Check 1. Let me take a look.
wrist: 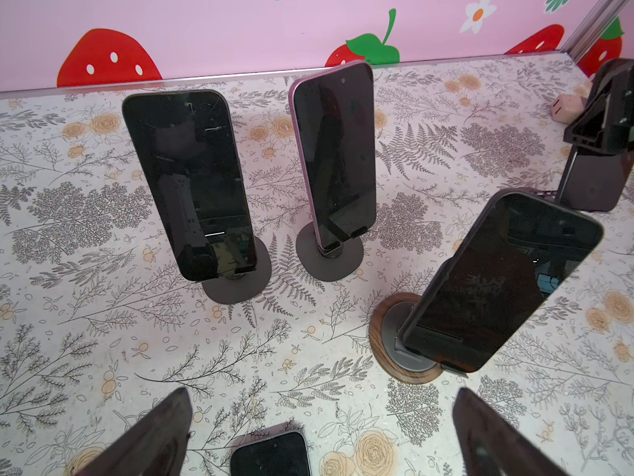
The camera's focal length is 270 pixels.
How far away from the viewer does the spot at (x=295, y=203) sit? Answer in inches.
14.4 inches
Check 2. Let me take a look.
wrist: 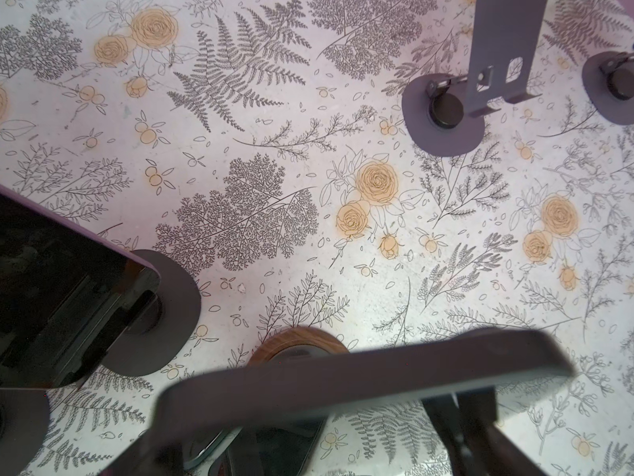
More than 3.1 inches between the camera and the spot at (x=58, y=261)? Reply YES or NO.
YES
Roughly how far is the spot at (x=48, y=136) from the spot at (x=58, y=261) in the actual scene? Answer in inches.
7.0 inches
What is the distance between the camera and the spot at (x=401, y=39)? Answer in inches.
10.8 inches
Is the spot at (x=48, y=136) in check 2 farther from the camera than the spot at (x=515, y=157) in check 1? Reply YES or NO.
NO
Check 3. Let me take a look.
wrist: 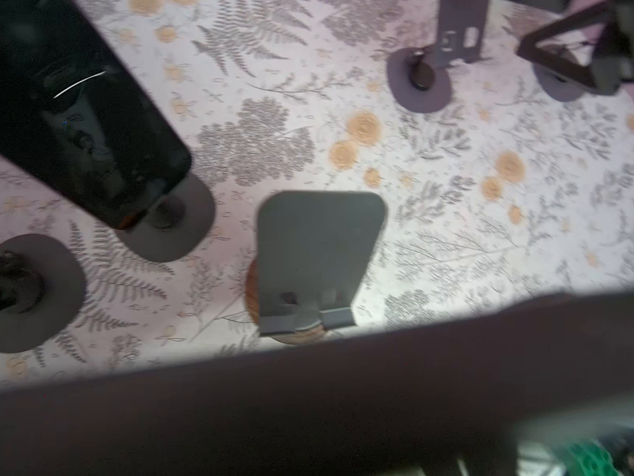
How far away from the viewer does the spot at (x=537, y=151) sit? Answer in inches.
12.8 inches
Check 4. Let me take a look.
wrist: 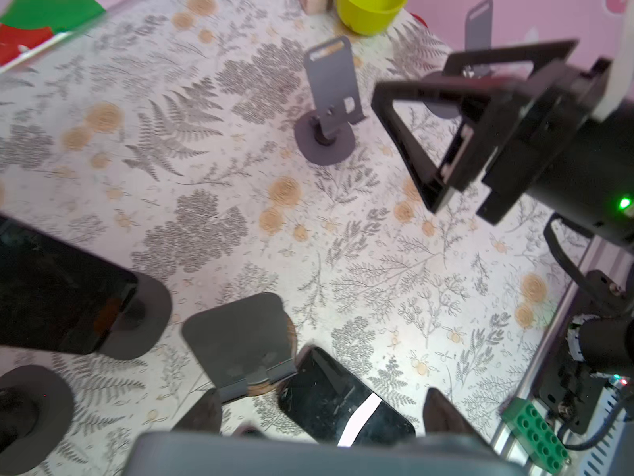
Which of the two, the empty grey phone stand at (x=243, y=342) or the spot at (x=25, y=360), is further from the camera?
The spot at (x=25, y=360)
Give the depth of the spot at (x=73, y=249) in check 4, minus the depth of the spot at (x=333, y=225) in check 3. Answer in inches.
2.5 inches
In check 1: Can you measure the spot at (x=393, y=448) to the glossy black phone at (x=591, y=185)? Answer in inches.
14.3 inches
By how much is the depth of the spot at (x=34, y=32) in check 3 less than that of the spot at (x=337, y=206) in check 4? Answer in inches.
9.1 inches
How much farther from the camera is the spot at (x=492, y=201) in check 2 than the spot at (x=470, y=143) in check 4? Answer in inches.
5.0 inches
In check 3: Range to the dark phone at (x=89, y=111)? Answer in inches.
5.7 inches
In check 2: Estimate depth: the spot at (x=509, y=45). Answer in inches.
7.4 inches
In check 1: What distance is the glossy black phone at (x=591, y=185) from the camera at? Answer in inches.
12.3 inches
